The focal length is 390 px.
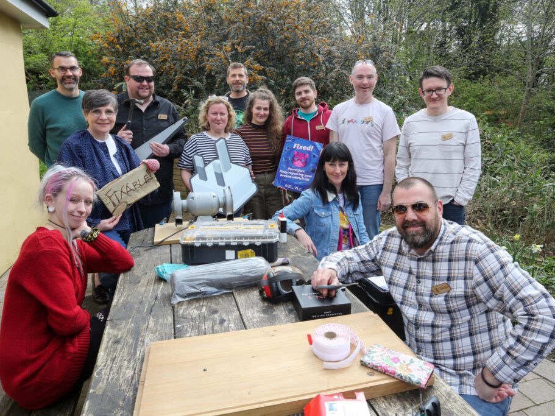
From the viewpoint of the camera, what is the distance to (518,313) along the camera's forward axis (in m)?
1.47

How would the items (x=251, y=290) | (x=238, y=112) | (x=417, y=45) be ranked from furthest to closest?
1. (x=417, y=45)
2. (x=238, y=112)
3. (x=251, y=290)

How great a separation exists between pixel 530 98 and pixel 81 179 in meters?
10.4

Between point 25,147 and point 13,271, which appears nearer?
point 13,271

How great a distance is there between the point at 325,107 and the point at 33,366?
336cm

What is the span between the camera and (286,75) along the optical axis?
24.4 ft

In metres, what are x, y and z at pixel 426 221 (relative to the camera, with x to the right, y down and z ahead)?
(0.63, 0.06, 1.66)

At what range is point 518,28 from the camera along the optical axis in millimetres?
9812

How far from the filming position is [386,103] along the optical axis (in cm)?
747

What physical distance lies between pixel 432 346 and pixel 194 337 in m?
1.03

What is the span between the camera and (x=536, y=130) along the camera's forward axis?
8.74m

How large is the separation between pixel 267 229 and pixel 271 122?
199cm

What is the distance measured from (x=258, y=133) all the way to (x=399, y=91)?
5.48m

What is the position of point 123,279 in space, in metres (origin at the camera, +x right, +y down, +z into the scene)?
(-0.80, 0.38, 2.02)

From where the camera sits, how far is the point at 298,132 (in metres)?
3.91

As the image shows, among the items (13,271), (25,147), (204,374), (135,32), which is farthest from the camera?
(135,32)

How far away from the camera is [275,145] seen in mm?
3920

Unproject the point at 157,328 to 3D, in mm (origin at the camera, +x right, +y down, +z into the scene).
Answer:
(-475, 477, 1527)

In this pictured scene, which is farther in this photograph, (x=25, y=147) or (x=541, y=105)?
(x=541, y=105)

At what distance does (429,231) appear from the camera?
5.48 feet

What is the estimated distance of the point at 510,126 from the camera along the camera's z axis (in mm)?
9166

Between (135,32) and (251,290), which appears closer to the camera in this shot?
(251,290)

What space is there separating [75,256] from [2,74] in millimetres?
4157
